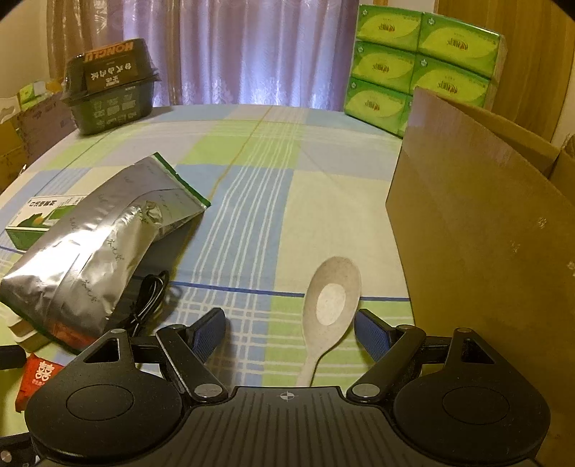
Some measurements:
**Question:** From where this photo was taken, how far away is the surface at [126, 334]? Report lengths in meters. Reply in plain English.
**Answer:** 0.082 m from the camera.

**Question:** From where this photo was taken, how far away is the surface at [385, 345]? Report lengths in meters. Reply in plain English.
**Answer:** 0.103 m from the camera.

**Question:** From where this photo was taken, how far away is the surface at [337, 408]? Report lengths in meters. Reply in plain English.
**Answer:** 0.049 m from the camera.

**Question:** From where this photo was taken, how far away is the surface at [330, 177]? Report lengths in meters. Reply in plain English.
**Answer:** 0.296 m from the camera.

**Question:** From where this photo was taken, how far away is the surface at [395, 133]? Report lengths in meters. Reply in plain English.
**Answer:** 0.421 m from the camera.

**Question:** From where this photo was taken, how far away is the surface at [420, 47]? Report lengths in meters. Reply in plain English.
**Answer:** 0.302 m from the camera.

